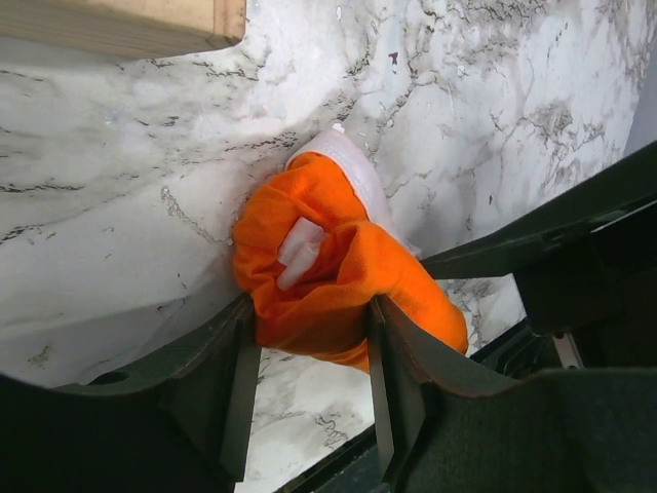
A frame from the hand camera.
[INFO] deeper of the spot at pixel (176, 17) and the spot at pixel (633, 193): the spot at pixel (633, 193)
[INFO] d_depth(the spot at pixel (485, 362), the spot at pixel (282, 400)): 193 mm
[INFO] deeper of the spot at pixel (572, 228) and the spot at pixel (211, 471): the spot at pixel (572, 228)
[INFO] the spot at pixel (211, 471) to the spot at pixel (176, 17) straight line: 92 mm
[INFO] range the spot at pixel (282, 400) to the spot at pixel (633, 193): 177 mm
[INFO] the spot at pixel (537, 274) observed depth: 216 mm
